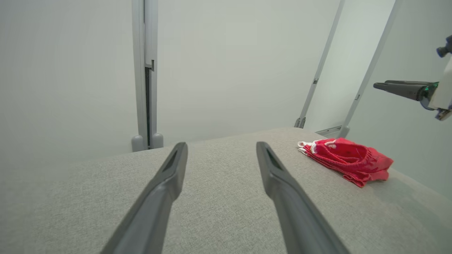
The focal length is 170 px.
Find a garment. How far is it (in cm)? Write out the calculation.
Location: (348, 160)
Endpoints: (336, 171), (353, 142)
Size in pixels = √((353 - 336)² + (171 - 142)²) = 34 px
Real size ≈ 7.0 cm
Depth = focal length × real size / size in pixels = 170 × 7.0 / 34 = 35.0 cm
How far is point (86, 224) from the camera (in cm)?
17.7
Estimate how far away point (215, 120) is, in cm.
80.0
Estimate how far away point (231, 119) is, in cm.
85.2
